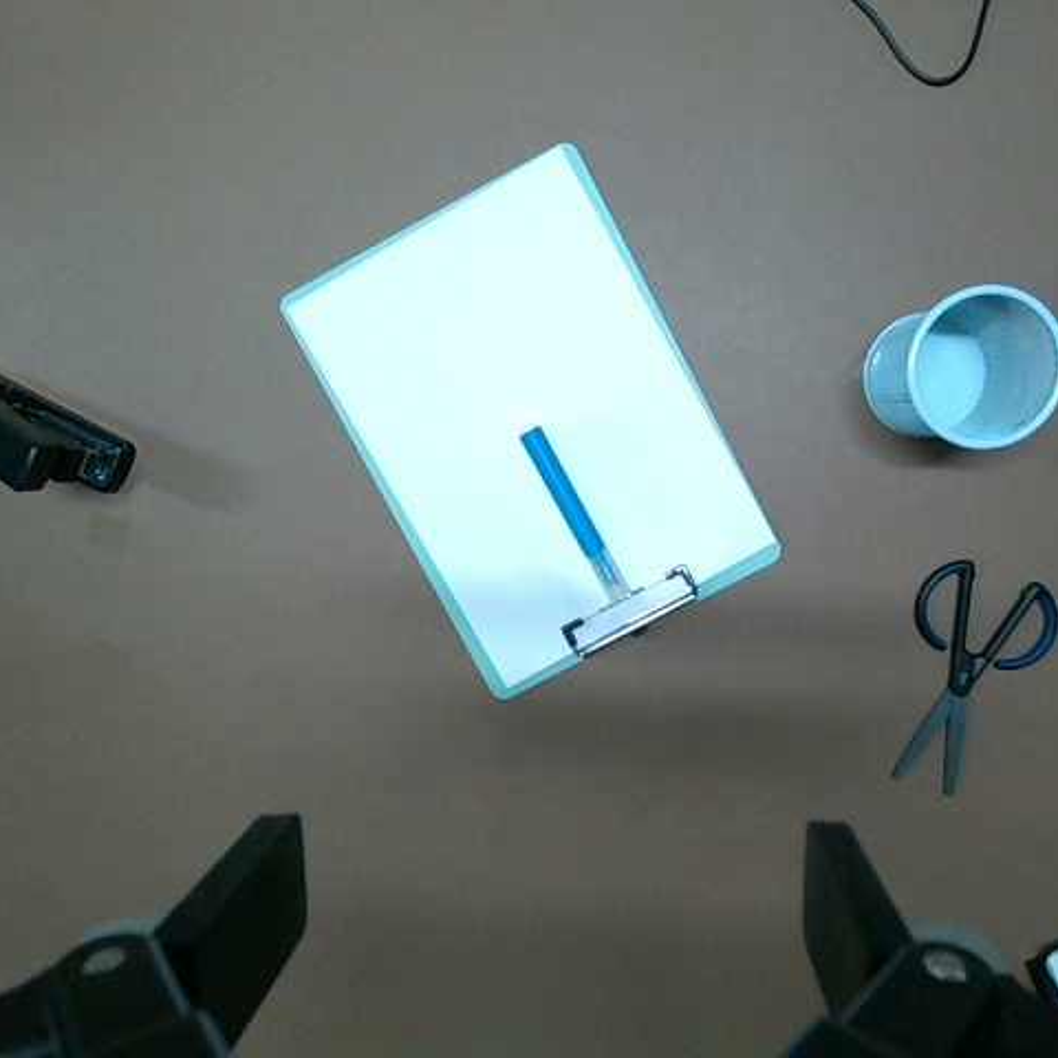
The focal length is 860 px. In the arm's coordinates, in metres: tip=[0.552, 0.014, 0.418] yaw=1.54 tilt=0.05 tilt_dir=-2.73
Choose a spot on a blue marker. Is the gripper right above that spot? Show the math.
Blue marker: pixel (563, 497)
Going straight down, the gripper lands at: (608, 575)
Offset right in the image ~ -0.029 m
Offset up in the image ~ 0.054 m
Image right, in the arm's axes = (cos(yaw), sin(yaw)) = (cos(1.54), sin(1.54)) = (0.031, 1.000)
Image up, in the arm's axes = (-sin(yaw), cos(yaw)) = (-1.000, 0.031)
Move = offset right * image right + offset up * image up = -0.029 * (0.031, 1.000) + 0.054 * (-1.000, 0.031) = (-0.055, -0.027) m
New position = tip + move = (0.552, 0.014) + (-0.055, -0.027) = (0.497, -0.013) m
Length of the move = sqrt((-0.055)**2 + (-0.027)**2) = 0.061 m
Lined up (within 0.02 m)? 0.061 >= 0.02, so no
